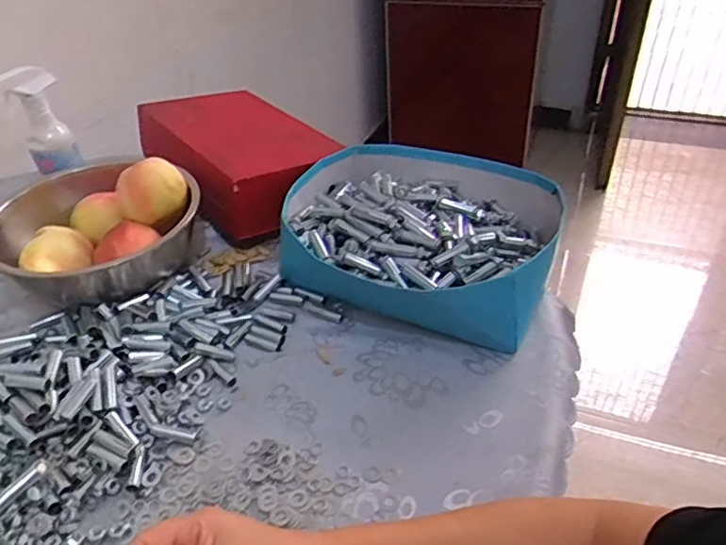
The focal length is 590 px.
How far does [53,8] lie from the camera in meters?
1.020

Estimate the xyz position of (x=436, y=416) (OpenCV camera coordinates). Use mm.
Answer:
(67, 132, 537)

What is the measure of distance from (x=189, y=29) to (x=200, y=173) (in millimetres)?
699

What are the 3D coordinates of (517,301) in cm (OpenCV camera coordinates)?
(14.8, 2.8, 56.2)

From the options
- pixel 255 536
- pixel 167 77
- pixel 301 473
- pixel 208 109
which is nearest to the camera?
pixel 255 536

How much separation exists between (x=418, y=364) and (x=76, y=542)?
328 mm

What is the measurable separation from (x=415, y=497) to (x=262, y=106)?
0.652 meters

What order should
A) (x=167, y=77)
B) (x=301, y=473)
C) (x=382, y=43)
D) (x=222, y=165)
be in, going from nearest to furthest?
(x=301, y=473), (x=222, y=165), (x=167, y=77), (x=382, y=43)

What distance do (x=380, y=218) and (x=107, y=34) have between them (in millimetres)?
822

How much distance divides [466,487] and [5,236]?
1.810 feet

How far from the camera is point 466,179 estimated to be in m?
0.736

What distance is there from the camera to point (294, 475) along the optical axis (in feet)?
1.620

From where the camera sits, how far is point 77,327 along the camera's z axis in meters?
0.595

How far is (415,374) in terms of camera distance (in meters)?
0.578

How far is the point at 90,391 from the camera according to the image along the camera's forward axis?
522mm

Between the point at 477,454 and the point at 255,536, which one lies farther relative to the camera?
the point at 477,454

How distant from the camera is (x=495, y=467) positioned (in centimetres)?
49.3

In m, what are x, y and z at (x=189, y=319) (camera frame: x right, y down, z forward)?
(-0.182, 0.049, 0.618)

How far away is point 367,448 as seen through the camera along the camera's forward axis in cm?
51.3

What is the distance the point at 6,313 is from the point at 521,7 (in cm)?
173.6

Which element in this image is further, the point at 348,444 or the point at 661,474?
the point at 661,474

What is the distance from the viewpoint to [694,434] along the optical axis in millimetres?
1417

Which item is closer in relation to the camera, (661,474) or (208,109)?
(208,109)
